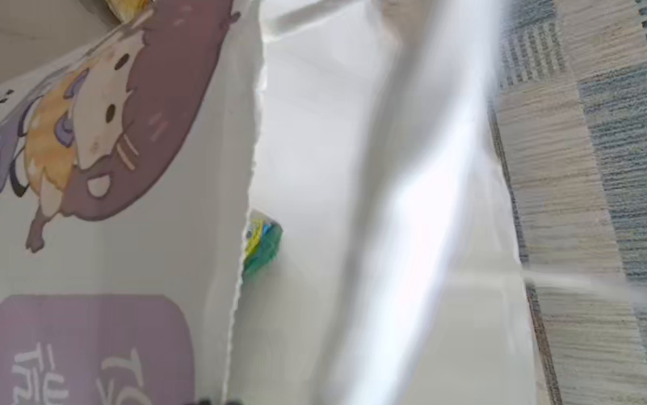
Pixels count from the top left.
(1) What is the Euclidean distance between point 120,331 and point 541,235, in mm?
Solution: Estimated: 801mm.
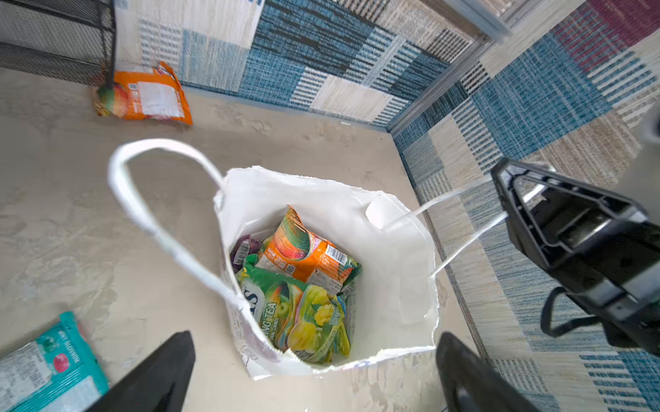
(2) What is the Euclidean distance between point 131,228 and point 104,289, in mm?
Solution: Estimated: 87mm.
